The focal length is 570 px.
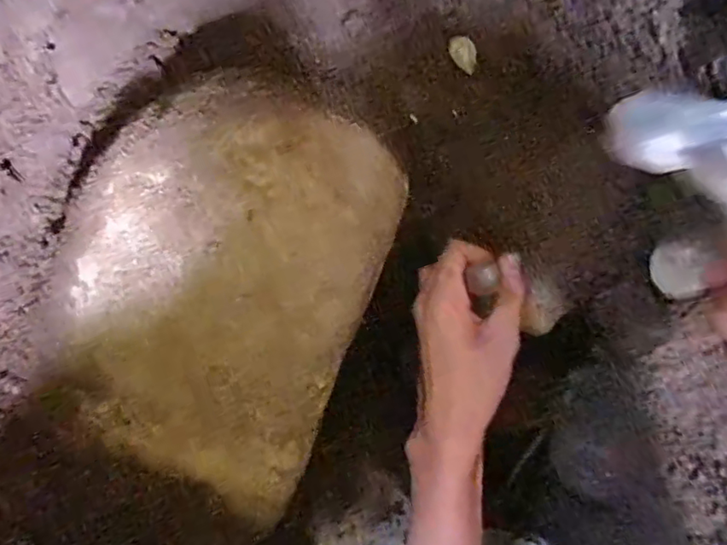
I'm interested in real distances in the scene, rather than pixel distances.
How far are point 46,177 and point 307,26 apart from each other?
0.227 m

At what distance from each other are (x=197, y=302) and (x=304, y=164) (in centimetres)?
11.1

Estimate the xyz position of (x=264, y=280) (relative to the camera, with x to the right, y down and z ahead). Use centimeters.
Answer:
(-6.1, 0.4, 34.9)

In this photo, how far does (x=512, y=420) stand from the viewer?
585 millimetres

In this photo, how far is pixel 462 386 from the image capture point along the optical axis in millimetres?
381

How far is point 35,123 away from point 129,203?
0.099 metres

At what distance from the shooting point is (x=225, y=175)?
0.337 metres

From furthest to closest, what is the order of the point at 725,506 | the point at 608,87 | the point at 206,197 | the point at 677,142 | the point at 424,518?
the point at 725,506, the point at 608,87, the point at 424,518, the point at 206,197, the point at 677,142

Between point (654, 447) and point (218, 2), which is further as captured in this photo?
point (654, 447)

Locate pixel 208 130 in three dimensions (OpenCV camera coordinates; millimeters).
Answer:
(-94, -87, 340)

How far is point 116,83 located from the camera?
1.311ft

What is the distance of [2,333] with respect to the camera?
42.1 cm

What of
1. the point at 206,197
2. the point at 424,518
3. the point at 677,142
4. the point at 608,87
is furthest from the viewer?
the point at 608,87

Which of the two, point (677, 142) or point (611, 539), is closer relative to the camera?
point (677, 142)

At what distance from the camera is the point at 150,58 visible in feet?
1.302

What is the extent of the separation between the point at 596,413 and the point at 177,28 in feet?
1.623

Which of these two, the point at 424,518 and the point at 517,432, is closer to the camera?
the point at 424,518

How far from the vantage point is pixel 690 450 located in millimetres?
539

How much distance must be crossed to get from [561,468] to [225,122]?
45.8 cm

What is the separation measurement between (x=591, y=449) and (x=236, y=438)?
34.3cm

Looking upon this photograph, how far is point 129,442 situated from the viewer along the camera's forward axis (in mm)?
447

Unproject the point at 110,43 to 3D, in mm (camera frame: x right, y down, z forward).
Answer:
(-177, -160, 383)

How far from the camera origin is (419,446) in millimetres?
391
